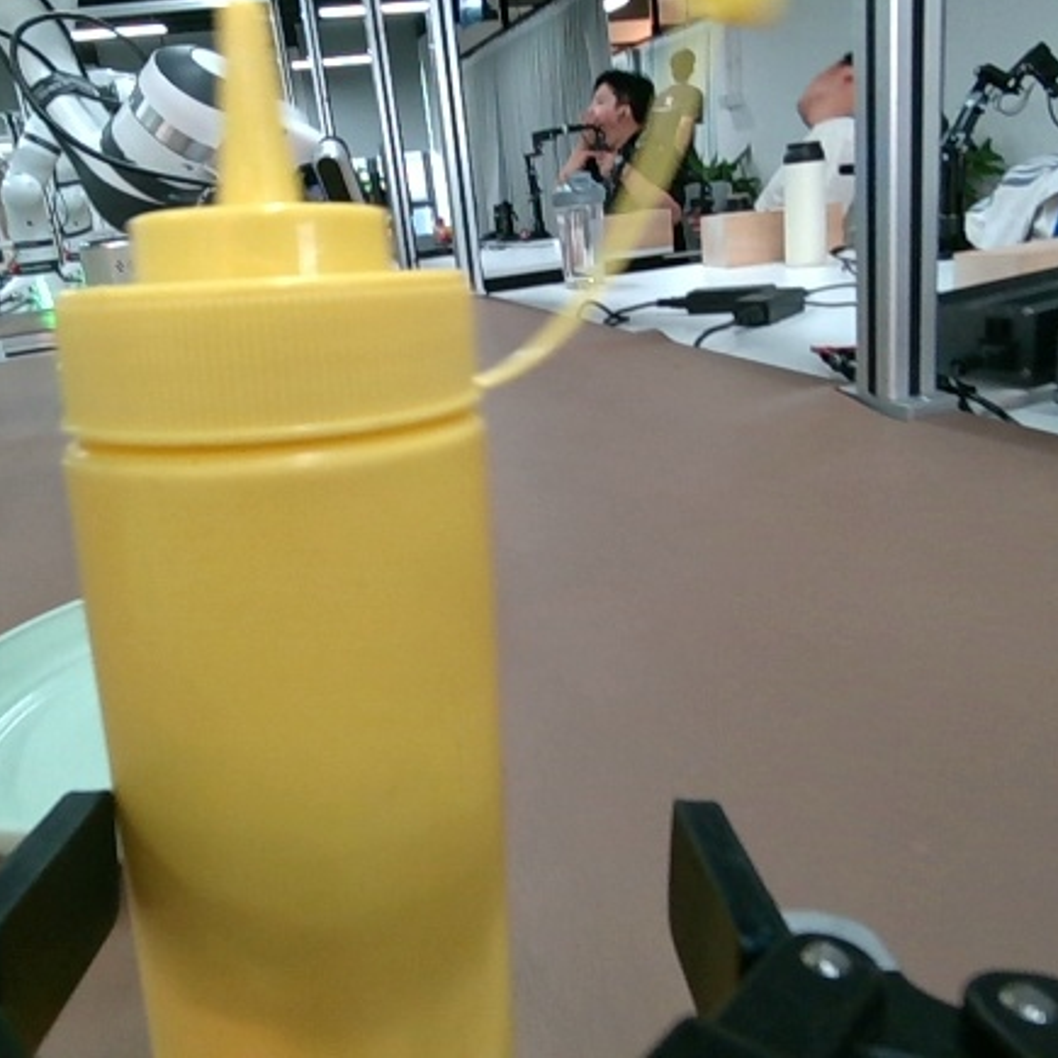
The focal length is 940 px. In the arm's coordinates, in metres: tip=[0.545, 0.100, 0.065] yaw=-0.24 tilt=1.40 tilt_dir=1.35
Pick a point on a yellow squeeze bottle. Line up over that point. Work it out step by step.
Yellow squeeze bottle: pixel (290, 623)
Spot straight below the gripper: (403, 820)
Gap right in the picture ≈ -0.004 m
Gap up in the picture ≈ -0.035 m, ignoring height (the point only appears above the landing spot because of the viewpoint)
Picture right, in the arm's axes = (cos(yaw), sin(yaw)) = (cos(-0.24), sin(-0.24)) = (0.971, -0.238)
Picture up, in the arm's axes = (-sin(yaw), cos(yaw)) = (0.238, 0.971)
Move = gap right × picture right + gap up × picture up = -0.004 × (0.971, -0.238) + (-0.035) × (0.238, 0.971) = (-0.012, -0.033) m
Goal = tip + move = (0.545, 0.100) + (-0.012, -0.033) = (0.533, 0.067) m
Length of the move = √((-0.012)² + (-0.033)²) = 0.035 m
Lined up already (within 0.02 m)? 0.035 ≥ 0.02, so no
